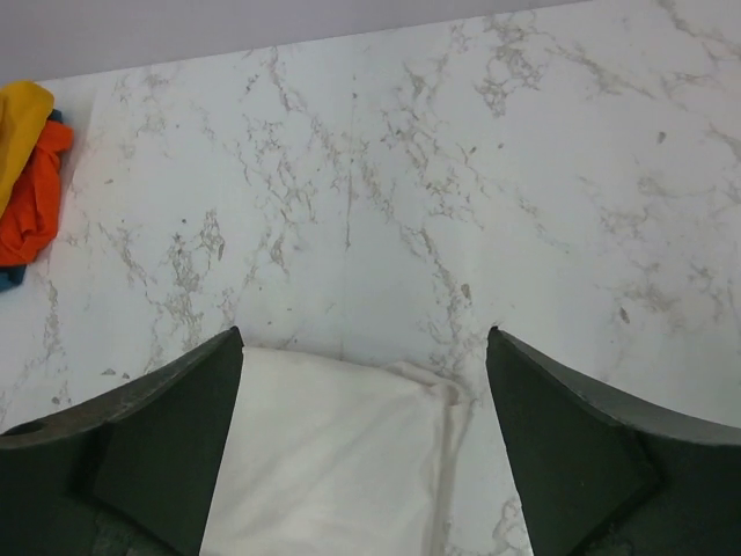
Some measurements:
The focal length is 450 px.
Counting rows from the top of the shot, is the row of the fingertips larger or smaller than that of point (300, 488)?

smaller

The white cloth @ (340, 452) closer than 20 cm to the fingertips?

no

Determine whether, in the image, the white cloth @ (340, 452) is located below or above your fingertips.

below

